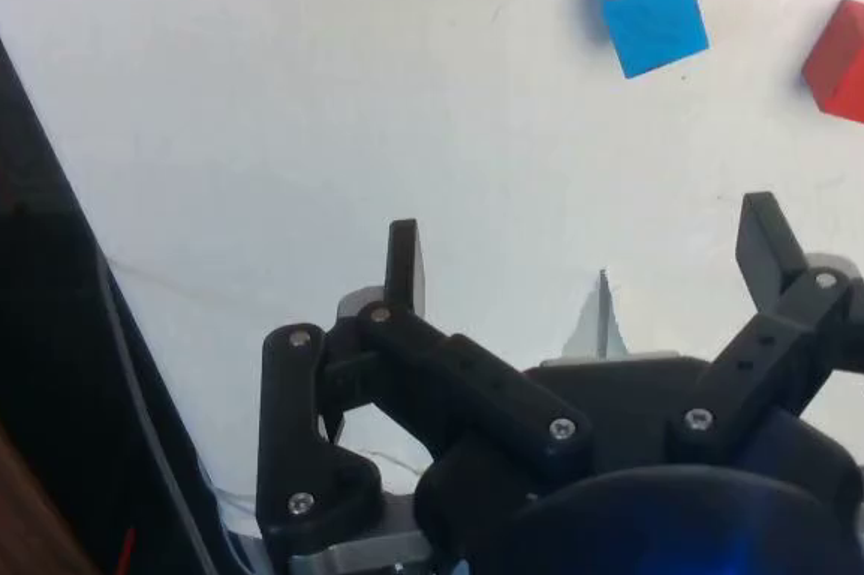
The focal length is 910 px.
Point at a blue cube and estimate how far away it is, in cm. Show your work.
Position in the image: (653, 15)
Edges: (610, 28), (697, 5)
Apparent span = sqrt((697 - 610)**2 + (28 - 5)**2) = 90 px
Physical span ~ 4.6 cm
Depth = focal length * physical span / apparent span = 910 * 4.6 / 90 = 46.5 cm
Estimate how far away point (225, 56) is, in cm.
56.9
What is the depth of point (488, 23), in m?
0.552
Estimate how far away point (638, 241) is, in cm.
68.0
